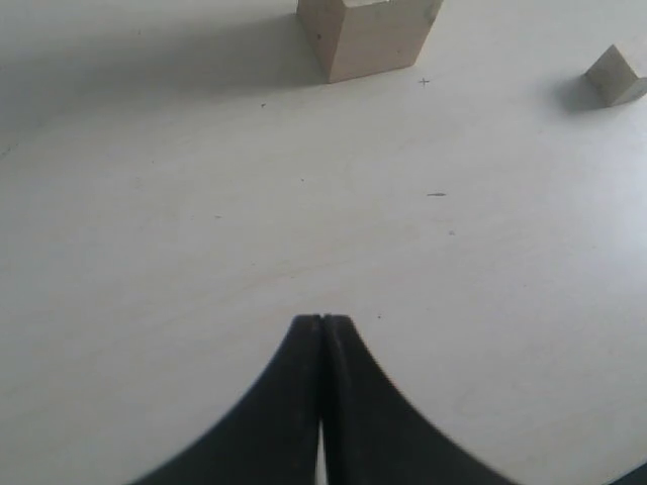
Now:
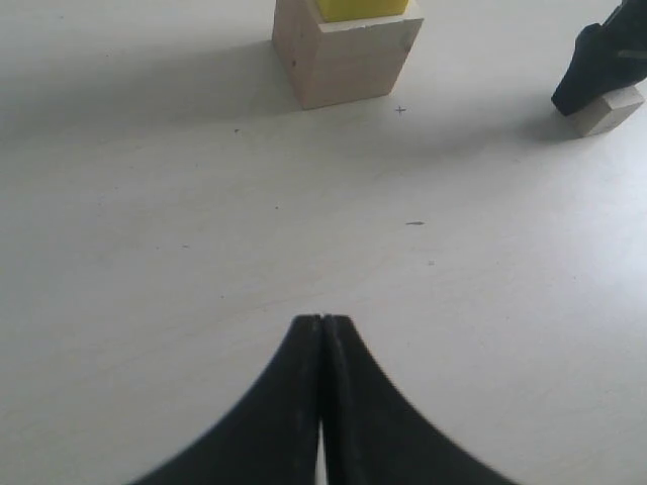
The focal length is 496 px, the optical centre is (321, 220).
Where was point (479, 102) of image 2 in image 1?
[505, 72]
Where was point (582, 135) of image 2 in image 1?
[609, 105]
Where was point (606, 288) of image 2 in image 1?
[625, 258]
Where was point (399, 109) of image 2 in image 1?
[423, 81]
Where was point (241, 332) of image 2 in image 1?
[269, 297]
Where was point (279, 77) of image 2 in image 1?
[304, 50]
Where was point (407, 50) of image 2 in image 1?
[432, 21]
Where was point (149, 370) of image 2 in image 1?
[185, 330]
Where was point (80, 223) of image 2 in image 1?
[120, 195]
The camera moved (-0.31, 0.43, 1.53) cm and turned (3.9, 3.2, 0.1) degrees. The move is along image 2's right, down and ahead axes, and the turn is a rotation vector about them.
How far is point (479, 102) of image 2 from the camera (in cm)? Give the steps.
In image 1: (505, 72)
Lens distortion: small
Corrected for the turn = (505, 72) rotated by (-3.9, -3.2, -0.1) degrees = (471, 110)
Shift in x = 471 - 479 = -8 px, too small to triangulate
Depth ≈ 43.0 cm
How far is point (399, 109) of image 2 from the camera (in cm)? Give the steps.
In image 1: (423, 81)
Lens distortion: small
Corrected for the turn = (423, 81) rotated by (-3.9, -3.2, -0.1) degrees = (393, 118)
Shift in y = 118 - 109 = 9 px, too small to triangulate
Depth ≈ 41.1 cm
